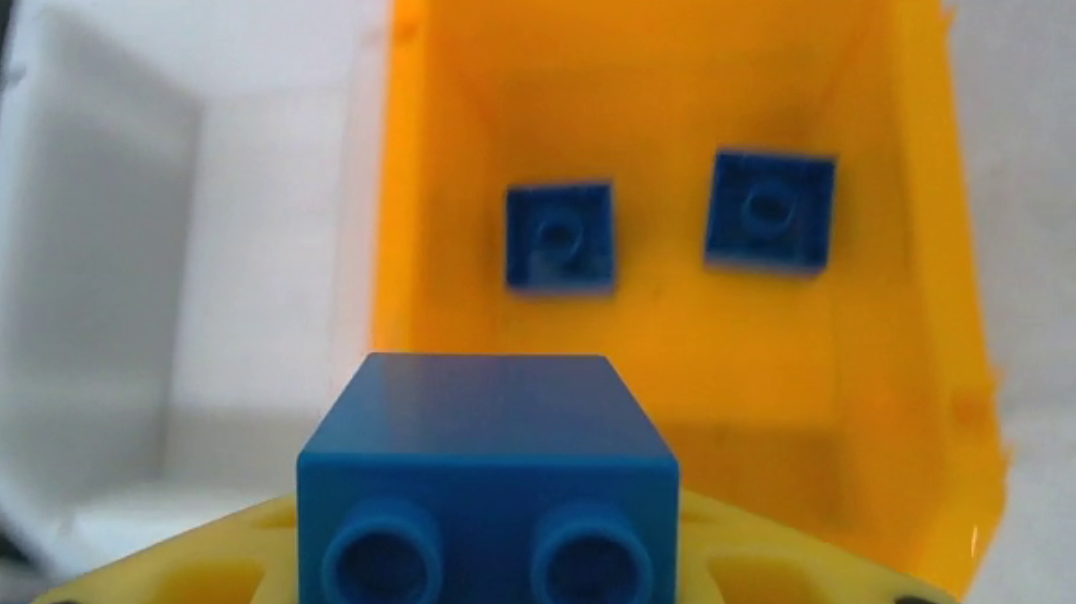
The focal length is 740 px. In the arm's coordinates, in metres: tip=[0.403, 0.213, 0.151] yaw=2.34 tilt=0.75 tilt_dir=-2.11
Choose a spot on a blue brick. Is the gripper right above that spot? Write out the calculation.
Blue brick: pixel (485, 496)
Going straight down, the gripper lands at: (590, 476)
Gap right in the image ≈ 0.009 m, ignoring height (the point only appears left of the landing spot because of the viewpoint)
Gap up in the image ≈ 0.005 m, ignoring height (the point only appears below the landing spot because of the viewpoint)
Image right, in the arm's axes = (cos(yaw), sin(yaw)) = (cos(2.34), sin(2.34)) = (-0.696, 0.718)
Image up, in the arm's axes = (-sin(yaw), cos(yaw)) = (-0.718, -0.696)
Move = gap right × image right + gap up × image up = 0.009 × (-0.696, 0.718) + 0.005 × (-0.718, -0.696) = (-0.010, 0.003) m
Goal = tip + move = (0.403, 0.213) + (-0.010, 0.003) = (0.393, 0.216) m
Length of the move = √((-0.010)² + 0.003²) = 0.010 m
Lined up (within 0.02 m)? 0.010 < 0.02, so yes
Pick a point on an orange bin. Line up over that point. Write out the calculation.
Orange bin: pixel (666, 2)
Going straight down, the gripper lands at: (590, 476)
Gap right in the image ≈ 0.033 m
Gap up in the image ≈ 0.127 m
Image right, in the arm's axes = (cos(yaw), sin(yaw)) = (cos(2.34), sin(2.34)) = (-0.696, 0.718)
Image up, in the arm's axes = (-sin(yaw), cos(yaw)) = (-0.718, -0.696)
Move = gap right × image right + gap up × image up = 0.033 × (-0.696, 0.718) + 0.127 × (-0.718, -0.696) = (-0.114, -0.065) m
Goal = tip + move = (0.403, 0.213) + (-0.114, -0.065) = (0.289, 0.148) m
Length of the move = √((-0.114)² + (-0.065)²) = 0.131 m
Lined up before the move (within 0.02 m)? 0.131 ≥ 0.02, so no
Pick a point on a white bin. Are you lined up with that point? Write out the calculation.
White bin: pixel (88, 263)
Going straight down, the gripper lands at: (590, 476)
Gap right in the image ≈ -0.145 m
Gap up in the image ≈ 0.063 m
Image right, in the arm's axes = (cos(yaw), sin(yaw)) = (cos(2.34), sin(2.34)) = (-0.696, 0.718)
Image up, in the arm's axes = (-sin(yaw), cos(yaw)) = (-0.718, -0.696)
Move = gap right × image right + gap up × image up = -0.145 × (-0.696, 0.718) + 0.063 × (-0.718, -0.696) = (0.056, -0.148) m
Goal = tip + move = (0.403, 0.213) + (0.056, -0.148) = (0.459, 0.065) m
Length of the move = √(0.056² + (-0.148)²) = 0.158 m
Lined up (within 0.02 m)? 0.158 ≥ 0.02, so no
